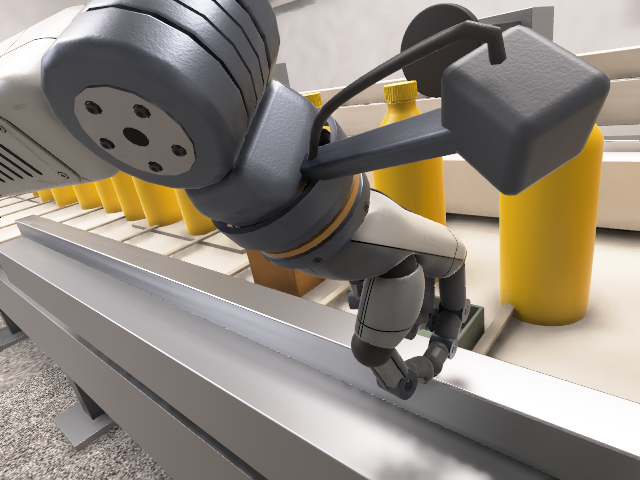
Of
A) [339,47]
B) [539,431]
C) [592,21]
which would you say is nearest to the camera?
[539,431]

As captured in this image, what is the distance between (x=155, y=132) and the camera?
118mm

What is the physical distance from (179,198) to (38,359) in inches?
71.68

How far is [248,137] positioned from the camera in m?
0.143

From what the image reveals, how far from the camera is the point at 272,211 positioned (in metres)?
0.148

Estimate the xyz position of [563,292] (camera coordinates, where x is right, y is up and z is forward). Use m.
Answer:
(0.302, -0.065, 0.513)

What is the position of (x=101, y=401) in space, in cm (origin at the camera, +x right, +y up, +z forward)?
(-53.6, -39.6, 101.2)

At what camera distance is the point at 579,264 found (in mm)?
500

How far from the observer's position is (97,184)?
146.3 cm

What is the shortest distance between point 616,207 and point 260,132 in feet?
2.514

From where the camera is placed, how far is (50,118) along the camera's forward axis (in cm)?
13.2

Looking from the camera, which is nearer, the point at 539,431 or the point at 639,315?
the point at 539,431

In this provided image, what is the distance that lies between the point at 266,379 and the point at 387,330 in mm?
191

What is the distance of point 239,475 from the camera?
544mm

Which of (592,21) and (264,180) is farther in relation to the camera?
(592,21)

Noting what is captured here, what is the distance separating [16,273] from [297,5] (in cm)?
431.2

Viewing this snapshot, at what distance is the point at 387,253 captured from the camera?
0.184 m

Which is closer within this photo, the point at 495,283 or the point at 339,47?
the point at 495,283

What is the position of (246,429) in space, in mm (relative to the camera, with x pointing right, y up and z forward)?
(-63, -163, 355)

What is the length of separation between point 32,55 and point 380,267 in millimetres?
150

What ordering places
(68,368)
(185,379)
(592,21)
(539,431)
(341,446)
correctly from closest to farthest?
(539,431)
(341,446)
(185,379)
(68,368)
(592,21)

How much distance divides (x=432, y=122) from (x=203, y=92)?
0.195ft

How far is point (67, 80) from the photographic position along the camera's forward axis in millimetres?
109
